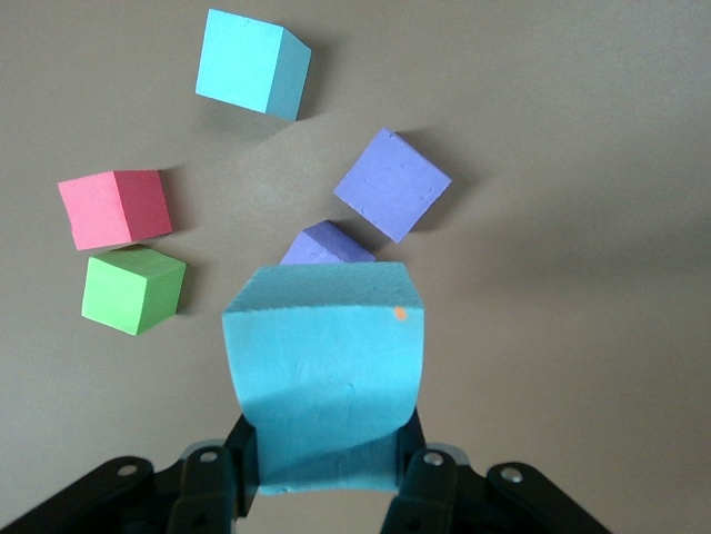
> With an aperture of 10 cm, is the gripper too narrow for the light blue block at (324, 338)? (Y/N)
N
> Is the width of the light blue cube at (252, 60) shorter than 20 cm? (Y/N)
Y
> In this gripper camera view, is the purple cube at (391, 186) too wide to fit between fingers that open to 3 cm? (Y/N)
Y
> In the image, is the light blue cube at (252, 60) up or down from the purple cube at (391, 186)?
up
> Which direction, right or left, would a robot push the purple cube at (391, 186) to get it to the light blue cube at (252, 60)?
left
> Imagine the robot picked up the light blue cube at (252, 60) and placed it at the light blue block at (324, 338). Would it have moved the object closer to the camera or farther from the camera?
closer
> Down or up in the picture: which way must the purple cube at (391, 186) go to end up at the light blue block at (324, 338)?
down
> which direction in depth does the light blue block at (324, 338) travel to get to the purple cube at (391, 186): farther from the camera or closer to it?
farther
